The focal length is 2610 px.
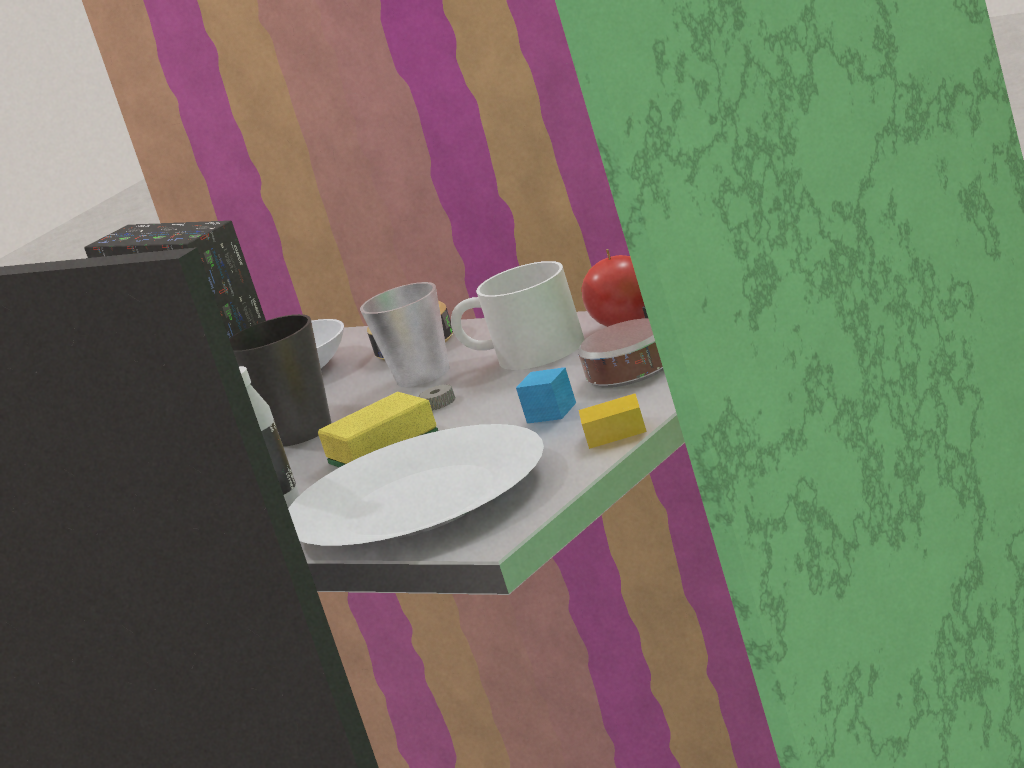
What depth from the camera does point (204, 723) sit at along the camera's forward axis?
78.28 inches

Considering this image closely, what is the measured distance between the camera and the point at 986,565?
2.197 metres

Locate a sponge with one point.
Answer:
(377, 427)

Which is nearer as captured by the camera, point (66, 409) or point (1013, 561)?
point (66, 409)

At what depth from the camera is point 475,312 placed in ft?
10.114

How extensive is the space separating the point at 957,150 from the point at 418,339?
598mm

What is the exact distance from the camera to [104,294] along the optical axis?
184.2 centimetres

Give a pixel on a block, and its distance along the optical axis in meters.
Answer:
[612, 421], 2.236 meters

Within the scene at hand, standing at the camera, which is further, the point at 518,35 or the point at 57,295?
the point at 518,35

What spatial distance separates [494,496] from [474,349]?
420 mm

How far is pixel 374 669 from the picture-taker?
3.457 metres

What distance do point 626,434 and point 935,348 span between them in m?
0.278

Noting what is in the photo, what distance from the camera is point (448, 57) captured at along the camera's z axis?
9.646 ft

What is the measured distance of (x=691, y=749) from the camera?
10.468ft

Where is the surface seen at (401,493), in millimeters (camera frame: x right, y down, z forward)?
(-96, 95, 2265)

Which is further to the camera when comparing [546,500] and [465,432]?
[465,432]

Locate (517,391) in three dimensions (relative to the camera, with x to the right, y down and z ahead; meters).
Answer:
(0.005, 0.007, 2.341)

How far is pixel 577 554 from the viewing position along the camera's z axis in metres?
3.158

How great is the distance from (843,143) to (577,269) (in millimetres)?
947
